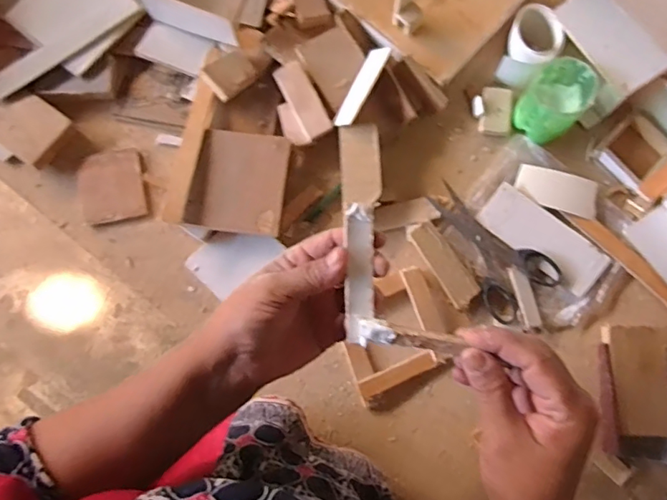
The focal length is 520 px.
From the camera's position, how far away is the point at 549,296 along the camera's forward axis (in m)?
0.51

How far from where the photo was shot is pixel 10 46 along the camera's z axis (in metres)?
0.59

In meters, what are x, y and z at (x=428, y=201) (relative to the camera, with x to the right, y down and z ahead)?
(0.098, -0.048, 0.528)

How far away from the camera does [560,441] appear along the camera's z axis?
0.915 ft

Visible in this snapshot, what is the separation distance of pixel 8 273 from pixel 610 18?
4.934 feet

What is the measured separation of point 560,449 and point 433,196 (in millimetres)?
302

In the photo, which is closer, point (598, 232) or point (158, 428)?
point (158, 428)

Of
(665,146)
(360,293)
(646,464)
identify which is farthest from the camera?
(665,146)

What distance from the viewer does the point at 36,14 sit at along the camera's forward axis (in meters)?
0.58

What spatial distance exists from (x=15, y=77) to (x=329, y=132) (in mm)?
331

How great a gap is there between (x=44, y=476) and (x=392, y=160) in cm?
40.4

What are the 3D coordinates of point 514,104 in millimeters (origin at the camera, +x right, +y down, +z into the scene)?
(191, -151, 545)

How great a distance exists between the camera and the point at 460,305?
50.6 centimetres

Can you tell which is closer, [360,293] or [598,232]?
[360,293]

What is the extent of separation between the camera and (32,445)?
13.93 inches

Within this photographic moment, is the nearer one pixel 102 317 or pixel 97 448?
pixel 97 448

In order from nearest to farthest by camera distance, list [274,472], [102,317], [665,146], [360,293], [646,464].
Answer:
[360,293] < [274,472] < [646,464] < [665,146] < [102,317]

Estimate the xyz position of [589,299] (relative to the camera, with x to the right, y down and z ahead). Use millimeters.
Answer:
(256, 50, 504)

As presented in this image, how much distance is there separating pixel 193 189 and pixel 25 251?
115.2 cm

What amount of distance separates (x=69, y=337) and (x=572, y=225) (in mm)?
1300

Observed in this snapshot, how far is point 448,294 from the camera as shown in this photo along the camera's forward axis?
1.672ft

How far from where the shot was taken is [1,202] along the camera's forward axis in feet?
4.84

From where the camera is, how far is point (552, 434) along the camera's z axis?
28.2cm
